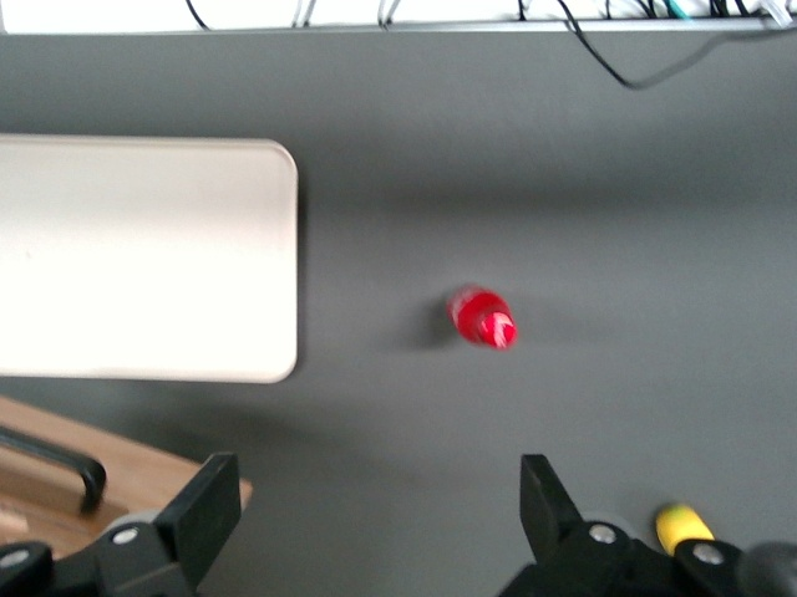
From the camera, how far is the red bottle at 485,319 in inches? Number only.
14.8

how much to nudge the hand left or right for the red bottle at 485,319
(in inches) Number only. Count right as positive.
+2.8

